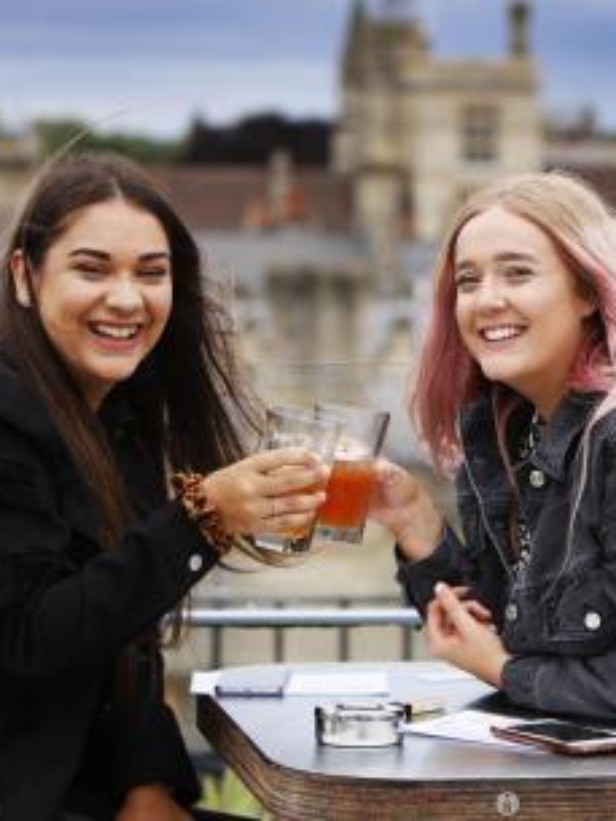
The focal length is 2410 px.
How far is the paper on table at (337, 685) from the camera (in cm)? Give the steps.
Opposite edges: (286, 684), (390, 683)
Actual size ~ 15.9 cm
Size in pixels = sqrt((390 - 286)**2 + (684 - 683)**2) = 104 px
Distance from the camera = focal length * actual size / size in pixels = 2410 * 15.9 / 104 = 368.5 cm
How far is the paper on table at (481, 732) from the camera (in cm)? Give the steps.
Opposite edges: (405, 737), (546, 753)
Actual size ~ 19.9 cm
Size in pixels = sqrt((546 - 405)**2 + (753 - 737)**2) = 142 px
Distance from the camera = focal length * actual size / size in pixels = 2410 * 19.9 / 142 = 337.7 cm
